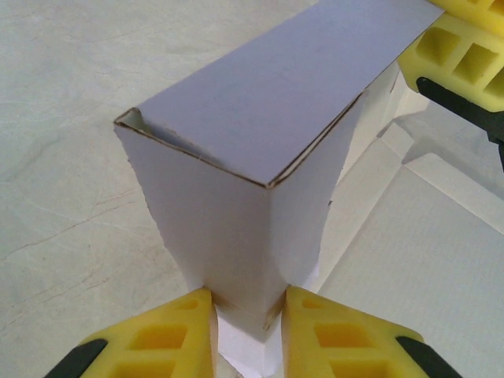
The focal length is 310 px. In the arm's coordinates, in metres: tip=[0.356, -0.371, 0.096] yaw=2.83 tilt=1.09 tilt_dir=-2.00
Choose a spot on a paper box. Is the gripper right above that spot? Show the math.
Paper box: at (276, 87)
Where the gripper would land: (250, 307)
Gap right in the picture ≈ -0.008 m, after correcting for the viewing angle (in raw pixels, the point is right of the landing spot)
Gap up in the picture ≈ 0.028 m
Picture right, in the arm's axes = (cos(yaw), sin(yaw)) = (cos(2.83), sin(2.83)) = (-0.952, 0.307)
Picture up, in the arm's axes = (-sin(yaw), cos(yaw)) = (-0.307, -0.952)
Move = gap right * picture right + gap up * picture up = -0.008 * (-0.952, 0.307) + 0.028 * (-0.307, -0.952) = (-0.001, -0.029) m
Target = tip + move = (0.356, -0.371) + (-0.001, -0.029) = (0.355, -0.400) m
Length of the move = sqrt((-0.001)^2 + (-0.029)^2) = 0.029 m
Lined up (within 0.02 m)? 0.029 >= 0.02, so no
